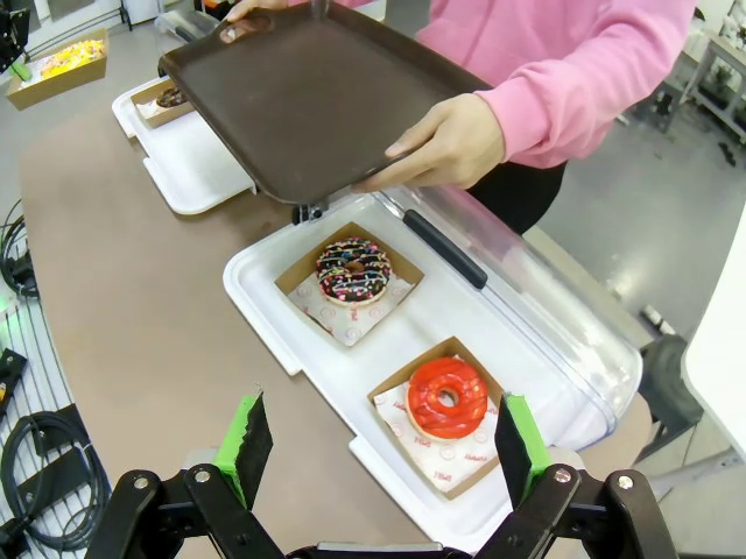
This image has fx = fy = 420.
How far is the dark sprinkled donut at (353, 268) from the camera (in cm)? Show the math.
Physical size ≈ 9.1 cm
Edge pixels: (318, 278), (390, 264)
Size in the image = √((390 − 318)² + (278 − 264)²) = 73 px
Depth = focal length × physical size / size in the image = 420 × 9.1 / 73 = 52.4 cm
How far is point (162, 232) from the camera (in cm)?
57.6
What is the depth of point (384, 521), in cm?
39.9
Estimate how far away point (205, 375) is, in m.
0.469
